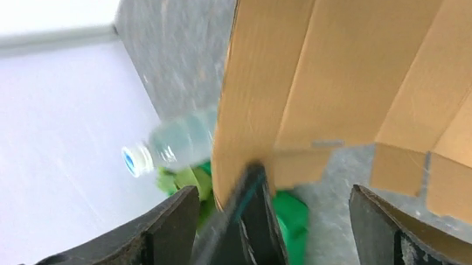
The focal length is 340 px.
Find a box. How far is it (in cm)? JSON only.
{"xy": [414, 50], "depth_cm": 24.9}
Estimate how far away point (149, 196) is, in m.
0.806
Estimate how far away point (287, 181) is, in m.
0.266
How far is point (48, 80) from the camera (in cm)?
76.0
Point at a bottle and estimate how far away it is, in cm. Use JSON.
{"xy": [181, 143], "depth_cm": 39.6}
